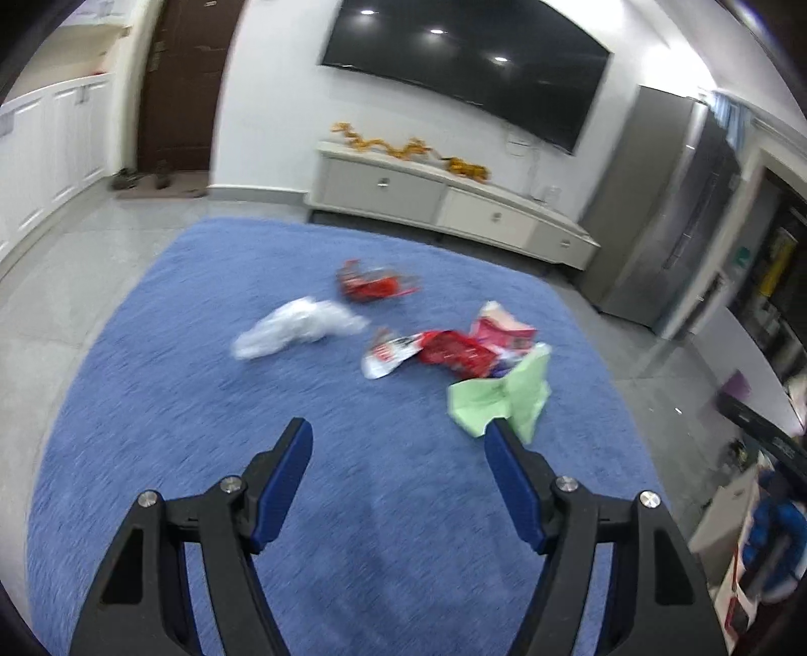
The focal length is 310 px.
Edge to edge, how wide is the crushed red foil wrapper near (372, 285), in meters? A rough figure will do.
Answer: 0.03 meters.
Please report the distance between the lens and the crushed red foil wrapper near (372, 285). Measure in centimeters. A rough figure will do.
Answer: 29 centimeters.
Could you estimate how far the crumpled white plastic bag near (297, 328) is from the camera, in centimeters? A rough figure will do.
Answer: 24 centimeters.
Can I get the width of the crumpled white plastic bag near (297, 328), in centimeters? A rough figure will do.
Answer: 3 centimeters.
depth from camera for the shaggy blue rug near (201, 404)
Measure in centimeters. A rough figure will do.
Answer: 18 centimeters.
